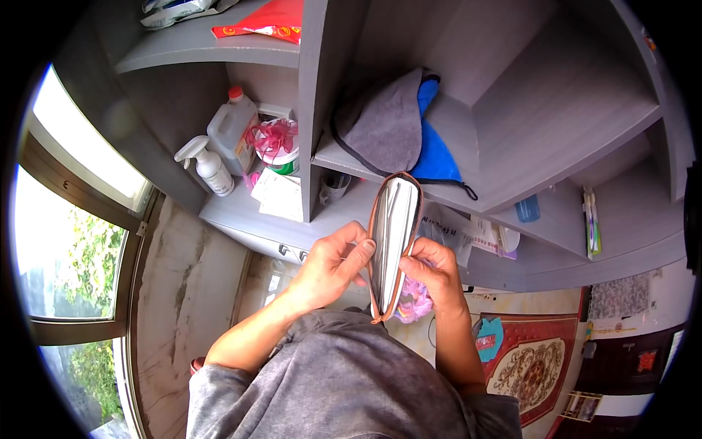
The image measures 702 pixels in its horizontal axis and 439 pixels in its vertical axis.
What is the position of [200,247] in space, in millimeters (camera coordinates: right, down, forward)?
(-537, 101, 618)

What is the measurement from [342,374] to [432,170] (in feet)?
0.978

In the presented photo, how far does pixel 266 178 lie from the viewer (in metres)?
0.566

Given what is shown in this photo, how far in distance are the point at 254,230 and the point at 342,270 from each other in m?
0.415

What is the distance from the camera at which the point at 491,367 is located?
1.213 m

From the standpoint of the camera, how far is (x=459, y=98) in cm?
39.1

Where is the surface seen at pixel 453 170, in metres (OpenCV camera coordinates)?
(0.140, -0.071, 0.310)

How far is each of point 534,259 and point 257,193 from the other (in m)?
1.036

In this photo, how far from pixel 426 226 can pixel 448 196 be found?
307mm

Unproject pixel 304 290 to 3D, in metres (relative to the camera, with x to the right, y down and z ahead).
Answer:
(-0.060, 0.079, 0.232)

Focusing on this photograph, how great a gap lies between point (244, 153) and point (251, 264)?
34.10 inches

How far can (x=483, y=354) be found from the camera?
0.888m

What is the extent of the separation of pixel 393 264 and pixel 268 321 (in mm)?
176

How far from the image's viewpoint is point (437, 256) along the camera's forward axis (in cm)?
28.4

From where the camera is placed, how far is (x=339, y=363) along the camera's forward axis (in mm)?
237

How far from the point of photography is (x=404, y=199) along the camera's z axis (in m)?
0.292

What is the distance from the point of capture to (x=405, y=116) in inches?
10.48

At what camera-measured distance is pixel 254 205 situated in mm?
558
